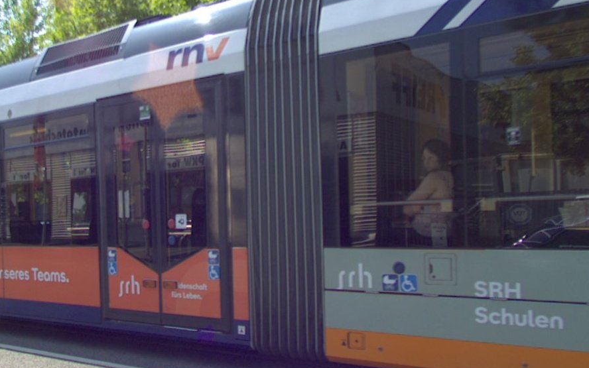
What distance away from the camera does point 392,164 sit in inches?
197

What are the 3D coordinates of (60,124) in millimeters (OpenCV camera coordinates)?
(-2859, -725, 7815)

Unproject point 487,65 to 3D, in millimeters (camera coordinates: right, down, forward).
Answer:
(1748, -1065, 6776)

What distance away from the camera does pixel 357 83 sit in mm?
5243

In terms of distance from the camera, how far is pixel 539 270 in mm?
4513

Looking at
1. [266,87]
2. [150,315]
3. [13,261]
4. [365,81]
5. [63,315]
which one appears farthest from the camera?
[13,261]

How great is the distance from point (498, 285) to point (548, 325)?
0.36 meters

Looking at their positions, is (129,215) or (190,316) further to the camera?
(129,215)

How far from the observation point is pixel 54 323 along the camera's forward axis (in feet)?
22.2

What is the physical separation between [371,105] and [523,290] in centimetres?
161

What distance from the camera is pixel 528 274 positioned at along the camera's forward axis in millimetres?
4529

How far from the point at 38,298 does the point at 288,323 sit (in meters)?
3.20

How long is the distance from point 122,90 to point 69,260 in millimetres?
1859

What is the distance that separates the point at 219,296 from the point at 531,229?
248cm

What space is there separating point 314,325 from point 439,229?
1217 millimetres

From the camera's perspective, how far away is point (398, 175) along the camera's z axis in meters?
5.01

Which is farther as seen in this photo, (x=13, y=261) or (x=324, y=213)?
(x=13, y=261)

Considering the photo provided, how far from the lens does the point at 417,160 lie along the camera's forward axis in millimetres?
4800

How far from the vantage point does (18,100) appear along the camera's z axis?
284 inches

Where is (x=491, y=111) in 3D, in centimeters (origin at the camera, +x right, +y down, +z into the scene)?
(186, -67, 706)

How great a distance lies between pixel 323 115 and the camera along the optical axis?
5385 mm

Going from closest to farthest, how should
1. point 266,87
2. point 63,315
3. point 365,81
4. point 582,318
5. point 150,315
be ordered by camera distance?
point 582,318 < point 365,81 < point 266,87 < point 150,315 < point 63,315
